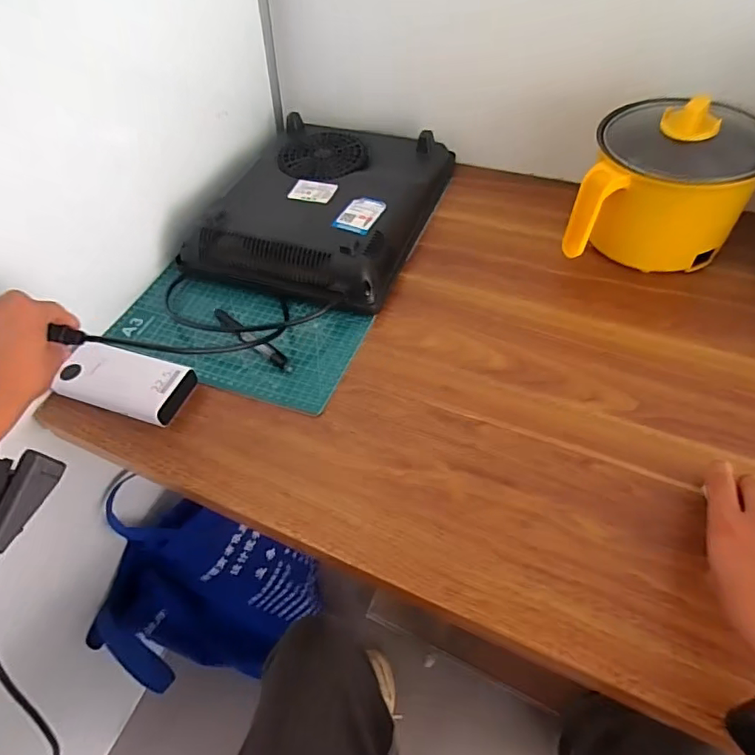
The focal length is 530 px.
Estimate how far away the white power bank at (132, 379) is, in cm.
55.9
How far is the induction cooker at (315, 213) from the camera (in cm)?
71.7
